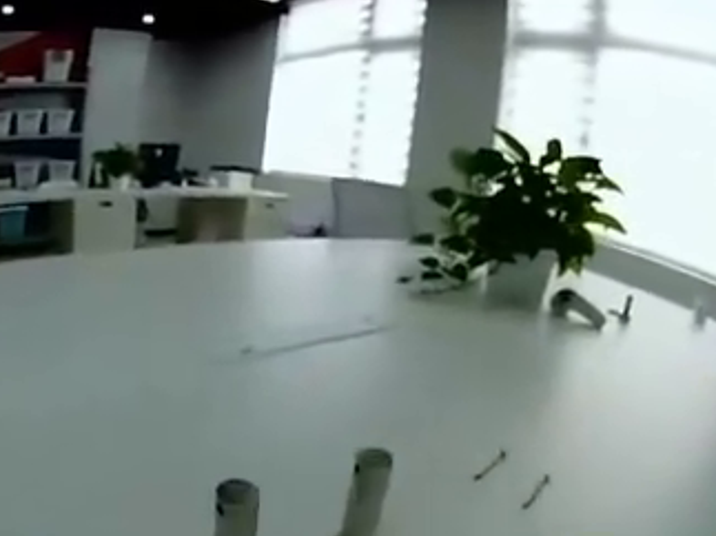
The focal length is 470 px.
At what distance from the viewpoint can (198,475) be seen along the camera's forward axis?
0.267m

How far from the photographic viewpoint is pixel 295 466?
296 millimetres

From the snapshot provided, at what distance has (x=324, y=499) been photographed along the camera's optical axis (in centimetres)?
26.6

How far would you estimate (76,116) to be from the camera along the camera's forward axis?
4.210m

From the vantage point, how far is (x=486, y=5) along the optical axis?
2.676m

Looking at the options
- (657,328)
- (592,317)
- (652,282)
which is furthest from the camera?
(652,282)

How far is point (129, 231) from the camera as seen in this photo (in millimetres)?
2642

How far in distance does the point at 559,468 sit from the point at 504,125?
8.896 feet

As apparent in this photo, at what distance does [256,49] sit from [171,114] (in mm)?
1463

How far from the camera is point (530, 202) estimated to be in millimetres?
936

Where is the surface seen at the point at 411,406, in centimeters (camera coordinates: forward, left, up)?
(41.5, -5.0, -12.4)

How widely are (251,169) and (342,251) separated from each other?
3266 millimetres

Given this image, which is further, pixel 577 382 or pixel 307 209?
pixel 307 209

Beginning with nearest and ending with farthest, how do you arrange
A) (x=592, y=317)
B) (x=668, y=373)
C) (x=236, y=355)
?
(x=236, y=355)
(x=668, y=373)
(x=592, y=317)

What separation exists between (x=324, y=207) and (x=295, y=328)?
3.419m

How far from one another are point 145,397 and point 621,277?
2.546m

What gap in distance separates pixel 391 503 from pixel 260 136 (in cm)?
456.2

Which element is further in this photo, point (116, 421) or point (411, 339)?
point (411, 339)

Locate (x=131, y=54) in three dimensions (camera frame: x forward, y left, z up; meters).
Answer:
(4.647, 2.454, 2.631)

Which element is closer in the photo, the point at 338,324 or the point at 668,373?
the point at 338,324

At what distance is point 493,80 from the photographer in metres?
2.711

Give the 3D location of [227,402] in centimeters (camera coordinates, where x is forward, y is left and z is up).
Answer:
(36.8, 10.8, -11.0)

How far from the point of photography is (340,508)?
0.854 feet
